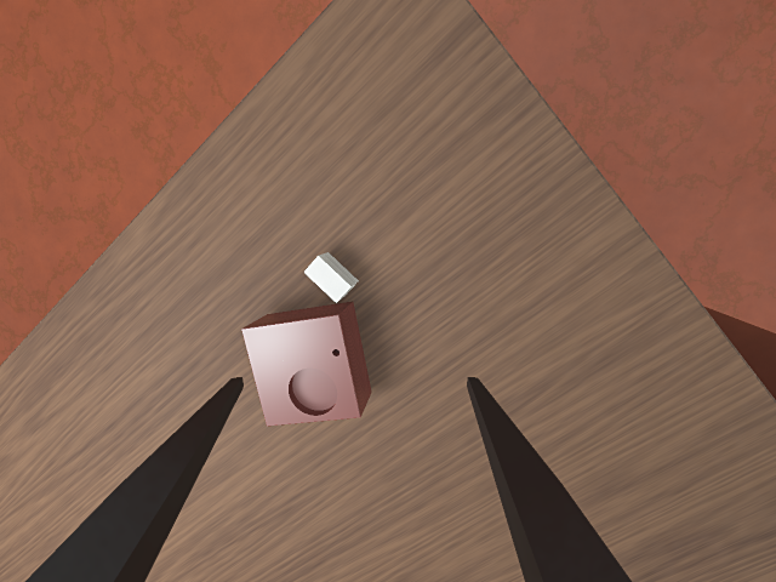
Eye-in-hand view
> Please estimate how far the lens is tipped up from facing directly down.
15°
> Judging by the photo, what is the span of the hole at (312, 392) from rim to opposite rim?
0.040 m
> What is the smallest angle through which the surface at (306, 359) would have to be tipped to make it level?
0°
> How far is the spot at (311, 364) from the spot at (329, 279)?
0.067 m
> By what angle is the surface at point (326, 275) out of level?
1°
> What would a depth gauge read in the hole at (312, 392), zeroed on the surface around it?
0.008 m
